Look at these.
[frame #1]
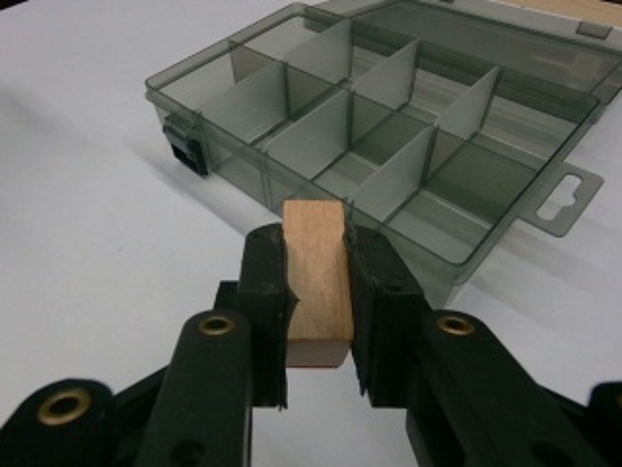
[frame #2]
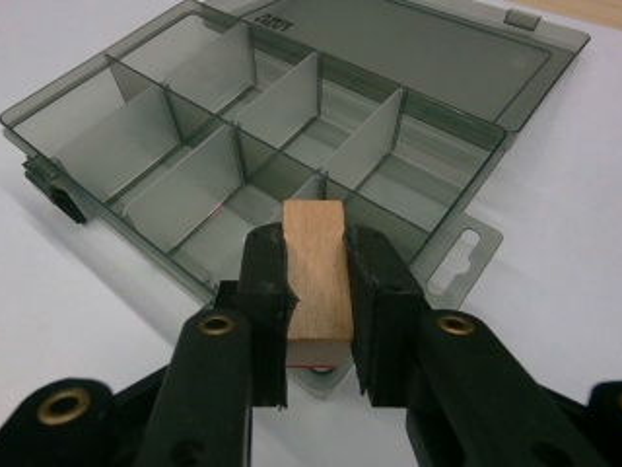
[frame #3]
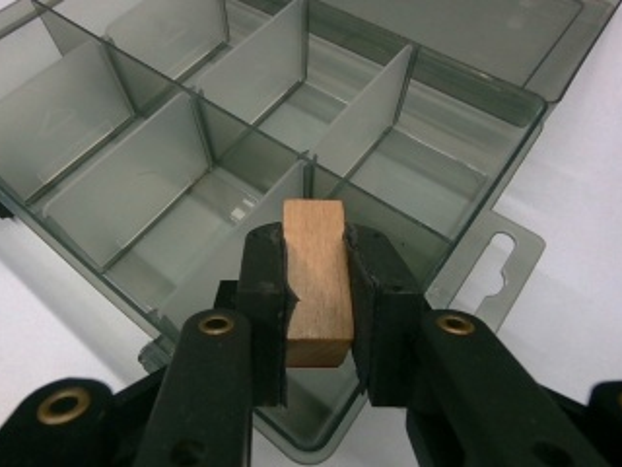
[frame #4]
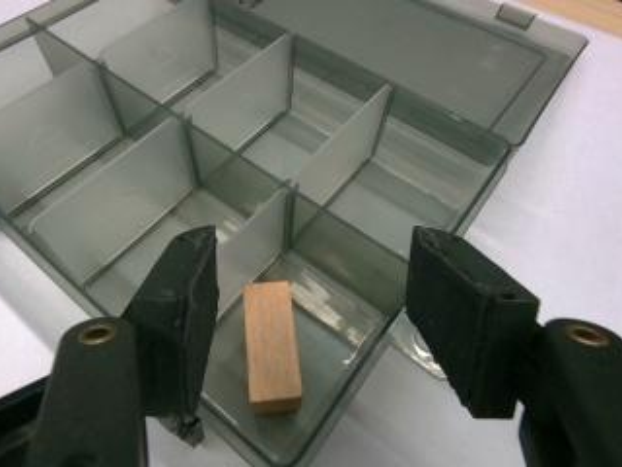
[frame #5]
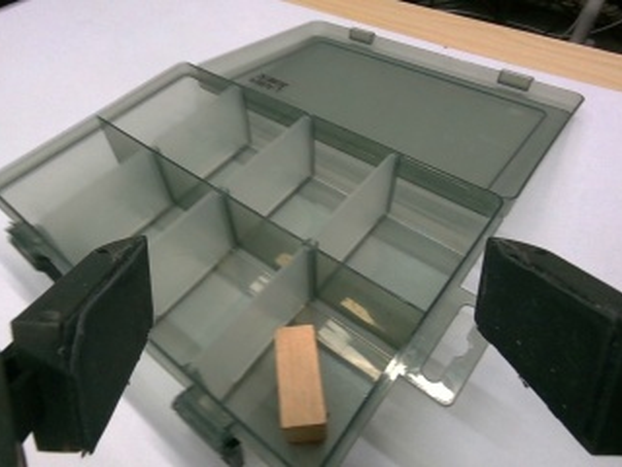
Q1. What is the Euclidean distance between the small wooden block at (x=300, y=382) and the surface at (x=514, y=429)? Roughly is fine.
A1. 82 mm.

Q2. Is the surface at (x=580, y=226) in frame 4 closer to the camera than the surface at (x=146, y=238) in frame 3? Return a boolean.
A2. False

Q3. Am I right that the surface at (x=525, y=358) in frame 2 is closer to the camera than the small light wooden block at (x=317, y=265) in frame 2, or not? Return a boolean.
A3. False

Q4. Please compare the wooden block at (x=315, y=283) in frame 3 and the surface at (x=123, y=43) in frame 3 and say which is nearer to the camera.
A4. The wooden block at (x=315, y=283) in frame 3.

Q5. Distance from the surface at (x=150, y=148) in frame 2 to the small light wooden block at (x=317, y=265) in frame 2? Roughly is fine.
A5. 164 mm.

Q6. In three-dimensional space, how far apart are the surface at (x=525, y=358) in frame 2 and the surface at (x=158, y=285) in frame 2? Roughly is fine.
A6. 154 mm.

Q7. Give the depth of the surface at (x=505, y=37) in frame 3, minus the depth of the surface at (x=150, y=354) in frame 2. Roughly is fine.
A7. 46 mm.

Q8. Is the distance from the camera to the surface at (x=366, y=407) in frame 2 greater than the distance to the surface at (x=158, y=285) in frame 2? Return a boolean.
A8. False

